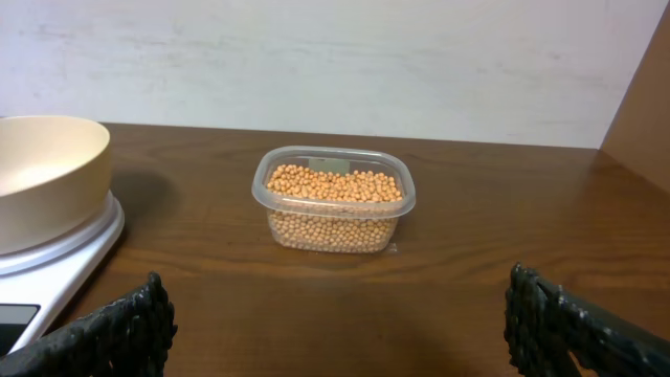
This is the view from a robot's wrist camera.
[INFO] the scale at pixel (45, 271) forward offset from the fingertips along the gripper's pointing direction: 15.0 centimetres
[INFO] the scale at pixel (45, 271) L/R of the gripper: left
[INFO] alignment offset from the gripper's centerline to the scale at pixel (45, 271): left: 23.7 centimetres / down: 10.8 centimetres
